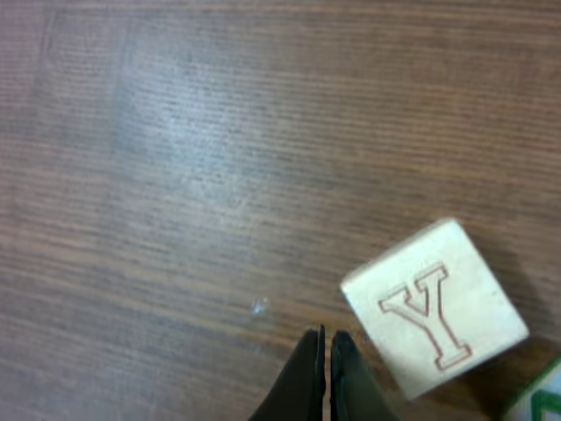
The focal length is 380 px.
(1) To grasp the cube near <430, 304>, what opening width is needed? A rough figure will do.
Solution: 3 cm.
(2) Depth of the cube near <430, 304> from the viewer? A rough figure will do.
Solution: 8 cm.
